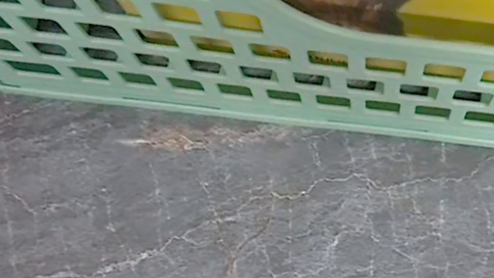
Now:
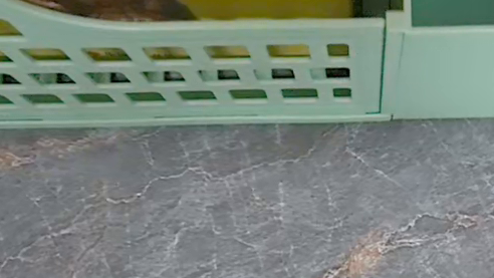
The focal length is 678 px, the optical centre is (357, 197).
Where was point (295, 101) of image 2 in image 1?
[473, 124]
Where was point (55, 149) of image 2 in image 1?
[227, 138]
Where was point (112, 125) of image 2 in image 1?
[285, 123]
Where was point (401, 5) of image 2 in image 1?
out of view
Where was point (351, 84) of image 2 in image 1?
out of view
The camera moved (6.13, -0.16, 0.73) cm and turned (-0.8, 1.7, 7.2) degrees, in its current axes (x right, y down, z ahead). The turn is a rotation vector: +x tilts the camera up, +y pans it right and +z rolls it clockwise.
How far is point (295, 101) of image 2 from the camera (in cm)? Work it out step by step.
Same point in image 1: (473, 124)
Lens distortion: small, but non-square pixels can throw off triangulation
Depth ≈ 27.6 cm
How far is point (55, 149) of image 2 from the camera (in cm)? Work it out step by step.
Same point in image 1: (227, 138)
Lens distortion: small
With the camera's turn undone = (227, 138) rotated by (0.8, -1.7, -7.2) degrees = (199, 146)
Shift in x = 199 - 55 = 144 px
Pixels from centre = 199 - 357 = -158 px
Depth = (focal length * move right - pixels from centre * move ahead) / shift = (678 * 6.13 - (-158) * 0.73) / 144 = (4156.14 - (-115.34)) / 144 = 4271.48 / 144 = 29.7 cm
